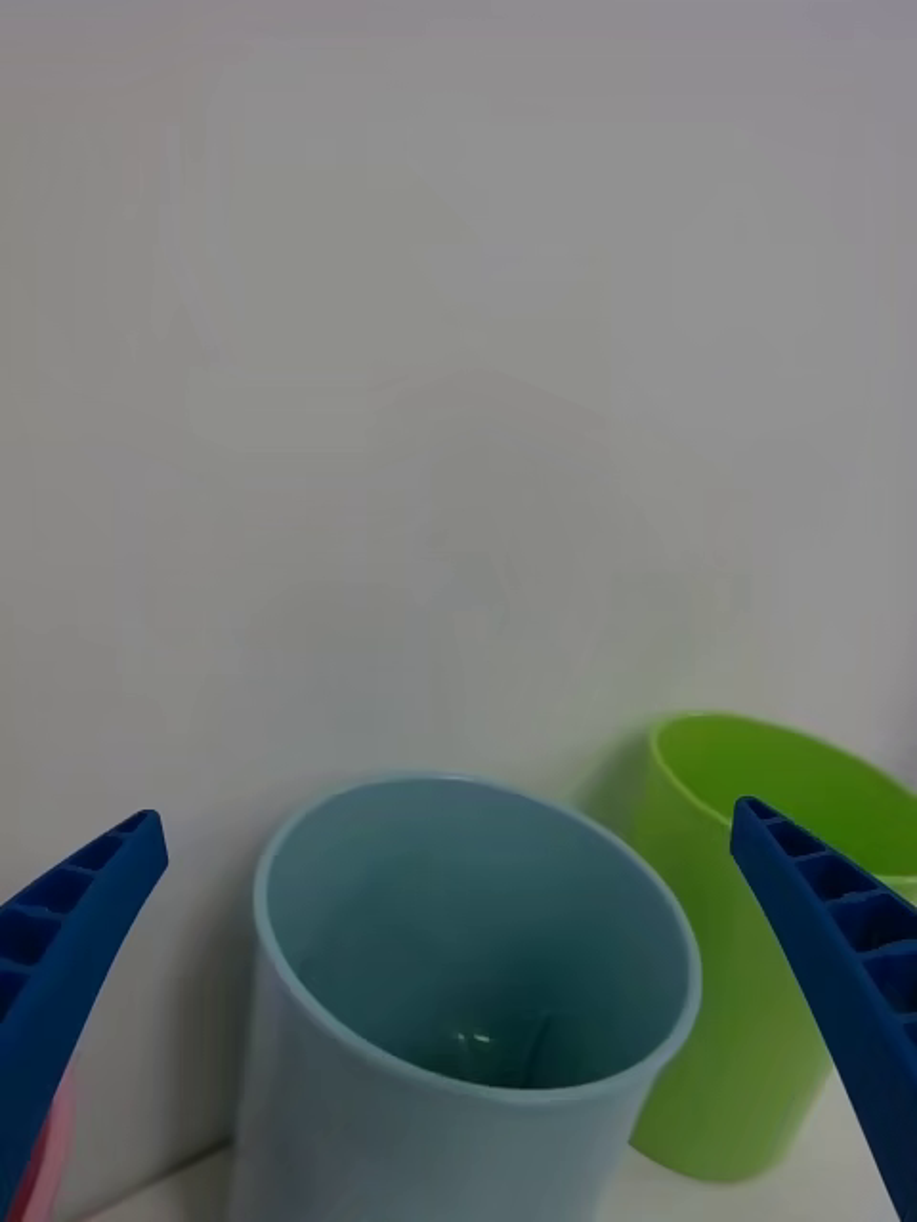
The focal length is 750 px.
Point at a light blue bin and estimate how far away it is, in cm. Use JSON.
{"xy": [469, 993], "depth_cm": 38.4}
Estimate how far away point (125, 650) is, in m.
0.261
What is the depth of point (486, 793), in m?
0.356
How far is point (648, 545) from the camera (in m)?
0.405
